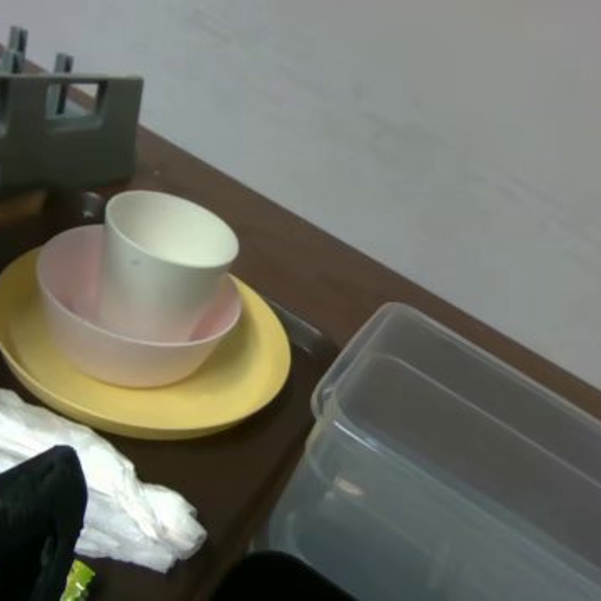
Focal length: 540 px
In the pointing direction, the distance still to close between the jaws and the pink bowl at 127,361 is 7.0 inches.
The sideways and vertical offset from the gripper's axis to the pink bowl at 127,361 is 4.6 inches left and 3.2 inches down.
